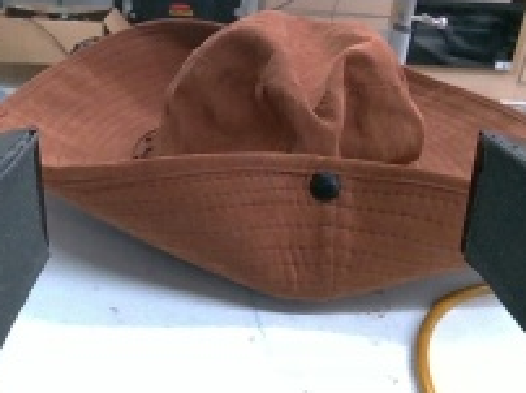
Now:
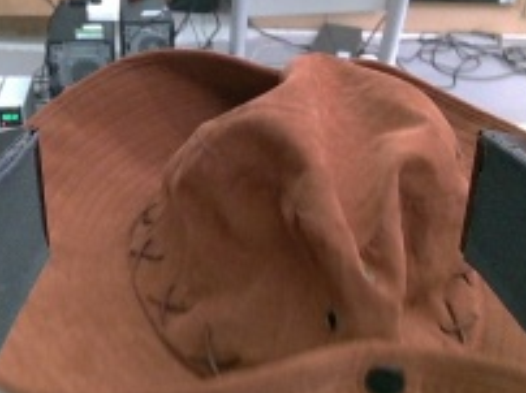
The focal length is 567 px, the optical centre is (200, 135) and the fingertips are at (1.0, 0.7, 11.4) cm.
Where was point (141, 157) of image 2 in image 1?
[147, 105]
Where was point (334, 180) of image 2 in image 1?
[295, 66]
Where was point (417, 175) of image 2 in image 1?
[360, 68]
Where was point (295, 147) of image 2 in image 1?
[265, 41]
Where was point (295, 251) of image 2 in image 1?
[264, 119]
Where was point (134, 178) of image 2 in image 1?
[139, 118]
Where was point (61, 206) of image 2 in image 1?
[76, 129]
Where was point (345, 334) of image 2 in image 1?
[295, 151]
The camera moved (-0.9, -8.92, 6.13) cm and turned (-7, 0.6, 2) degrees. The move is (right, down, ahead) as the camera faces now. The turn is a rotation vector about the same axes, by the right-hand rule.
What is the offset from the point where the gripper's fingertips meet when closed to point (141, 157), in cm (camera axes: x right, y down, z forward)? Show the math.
Match in image 1: (147, 105)
Lens distortion: small
Without the rotation = (147, 105) rotated by (7, -0.6, -2) degrees = (138, 37)
Parallax in y = 37 - 157 = -120 px
Pixels from centre = 37 - 135 = -98 px
Depth = (focal length × move down - pixels from centre × move ahead) / parallax = (567 × (-8.92) - (-98) × 6.13) / (-120) = (-5057.64 - (-600.74)) / (-120) = -4456.9 / (-120) = 37.1 cm
Right of the camera = (x - centre x) × depth / focal length = (141 - 200) × 37.1 / 567 = -3.9 cm
Down from the camera = (y - centre y) × depth / focal length = (157 - 135) × 37.1 / 567 = 1.4 cm
Offset = (right, down, depth) - fingertips = (-3.9, 1.4, 37.1) - (1.0, 0.7, 11.4) = (-4.9, 0.7, 25.7) cm
Between the fingers? no
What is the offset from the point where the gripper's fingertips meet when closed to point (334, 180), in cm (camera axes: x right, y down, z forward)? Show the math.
Match in image 1: (295, 66)
Lens distortion: small
Without the rotation = (295, 66) rotated by (7, -0.6, -2) degrees = (287, -9)
Parallax in y = -9 - 180 = -189 px
Pixels from centre = -9 - 135 = -144 px
Depth = (focal length × move down - pixels from centre × move ahead) / parallax = (567 × (-8.92) - (-144) × 6.13) / (-189) = (-5057.64 - (-882.72)) / (-189) = -4174.92 / (-189) = 22.1 cm
Right of the camera = (x - centre x) × depth / focal length = (334 - 200) × 22.1 / 567 = 5.2 cm
Down from the camera = (y - centre y) × depth / focal length = (180 - 135) × 22.1 / 567 = 1.8 cm
Offset = (right, down, depth) - fingertips = (5.2, 1.8, 22.1) - (1.0, 0.7, 11.4) = (4.2, 1.1, 10.7) cm
Between the fingers? no
